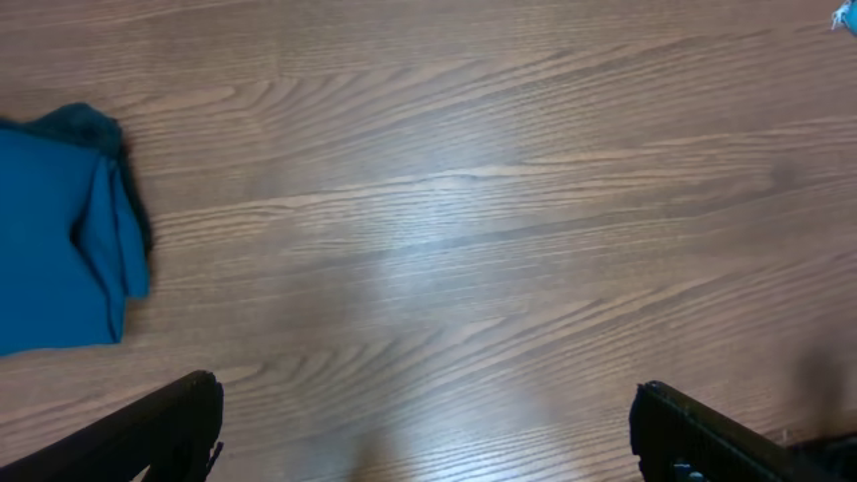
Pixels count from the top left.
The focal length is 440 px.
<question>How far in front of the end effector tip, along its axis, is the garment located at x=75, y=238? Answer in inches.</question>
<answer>Depth-wise, along the approach, the garment located at x=75, y=238 lies in front of the fingers by 9.3in.</answer>
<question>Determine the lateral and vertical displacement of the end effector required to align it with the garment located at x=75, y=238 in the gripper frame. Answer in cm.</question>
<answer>The in-plane displacement from the gripper axis to the garment located at x=75, y=238 amounts to 28.1cm left and 7.6cm down.</answer>
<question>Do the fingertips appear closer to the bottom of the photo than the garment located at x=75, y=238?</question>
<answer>Yes.</answer>
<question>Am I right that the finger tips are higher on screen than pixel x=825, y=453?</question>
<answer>Yes.</answer>
